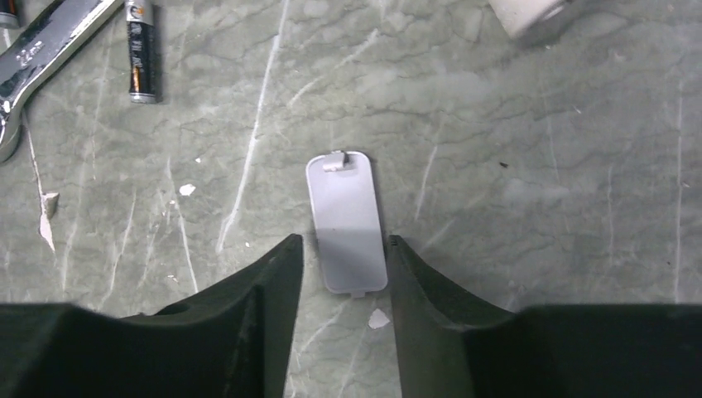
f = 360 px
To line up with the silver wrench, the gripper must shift left.
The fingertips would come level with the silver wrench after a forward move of 78 millimetres.
